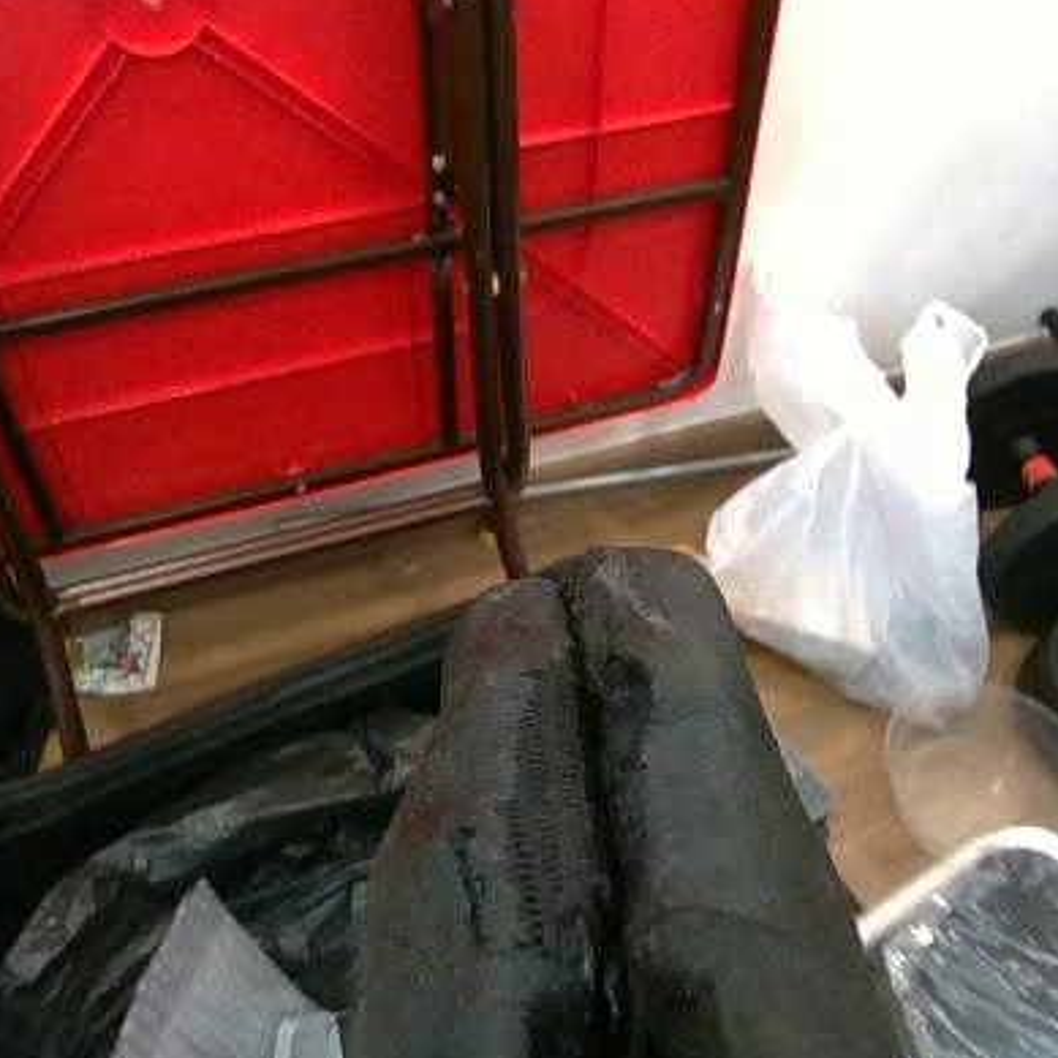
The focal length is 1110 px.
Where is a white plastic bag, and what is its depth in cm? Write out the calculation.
Position in the image: (866, 531)
Edges: (740, 489), (978, 516)
Apparent size = √((978 - 740)² + (516 - 489)²) = 240 px
Actual size ≈ 20.2 cm
Distance = focal length × actual size / apparent size = 1110 × 20.2 / 240 = 93.4 cm
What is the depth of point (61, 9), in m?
0.642
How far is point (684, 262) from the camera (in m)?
0.941
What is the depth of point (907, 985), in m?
0.391
